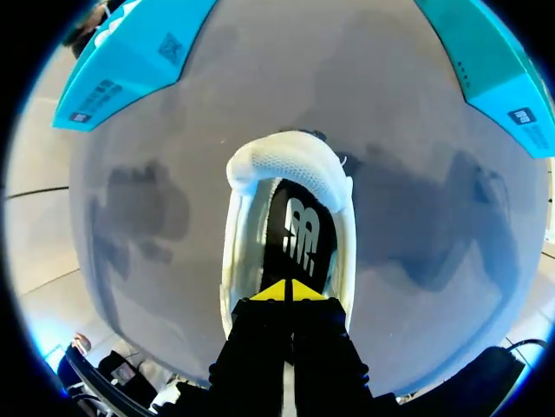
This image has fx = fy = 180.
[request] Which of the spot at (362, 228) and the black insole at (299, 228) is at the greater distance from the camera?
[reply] the spot at (362, 228)
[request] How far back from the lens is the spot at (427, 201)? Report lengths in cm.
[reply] 15.8 cm
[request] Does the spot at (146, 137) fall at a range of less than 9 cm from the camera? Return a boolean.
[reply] false
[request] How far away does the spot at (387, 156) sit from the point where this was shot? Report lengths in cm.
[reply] 15.8 cm
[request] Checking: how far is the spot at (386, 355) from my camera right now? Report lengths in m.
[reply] 0.192 m
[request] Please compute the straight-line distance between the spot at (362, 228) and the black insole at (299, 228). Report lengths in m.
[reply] 0.074 m
